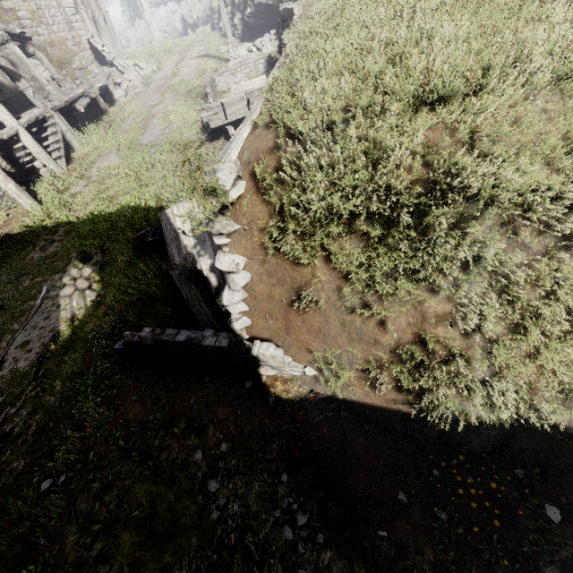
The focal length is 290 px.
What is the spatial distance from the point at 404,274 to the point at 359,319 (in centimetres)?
73

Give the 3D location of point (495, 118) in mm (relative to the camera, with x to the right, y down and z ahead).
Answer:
(1894, -1521, 2596)

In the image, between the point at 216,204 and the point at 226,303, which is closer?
the point at 216,204

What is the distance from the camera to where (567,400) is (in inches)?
115

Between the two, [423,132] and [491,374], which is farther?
[491,374]

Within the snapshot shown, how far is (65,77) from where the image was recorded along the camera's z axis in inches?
546

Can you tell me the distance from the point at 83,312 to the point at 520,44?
799 cm

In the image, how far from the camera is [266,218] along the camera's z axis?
10.6 ft

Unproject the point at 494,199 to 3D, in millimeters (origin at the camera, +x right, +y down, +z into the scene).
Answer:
(1889, -792, 2600)

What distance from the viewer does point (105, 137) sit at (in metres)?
13.5

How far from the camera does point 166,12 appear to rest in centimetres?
5509

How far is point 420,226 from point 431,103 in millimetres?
1147

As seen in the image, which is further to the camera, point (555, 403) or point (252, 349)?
point (252, 349)

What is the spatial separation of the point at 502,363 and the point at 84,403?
6268 millimetres

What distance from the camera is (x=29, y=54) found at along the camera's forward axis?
15656 millimetres

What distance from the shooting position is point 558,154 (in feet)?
7.97

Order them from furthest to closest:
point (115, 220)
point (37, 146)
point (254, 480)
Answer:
point (37, 146)
point (115, 220)
point (254, 480)

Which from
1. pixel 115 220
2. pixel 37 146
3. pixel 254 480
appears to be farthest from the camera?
pixel 37 146

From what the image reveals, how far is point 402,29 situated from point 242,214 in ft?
8.44

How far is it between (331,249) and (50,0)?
103 ft

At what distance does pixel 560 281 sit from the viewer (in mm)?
2625

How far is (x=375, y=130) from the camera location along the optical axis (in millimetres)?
2691

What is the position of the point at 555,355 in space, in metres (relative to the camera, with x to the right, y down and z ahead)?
(2.64, 0.68, 2.81)
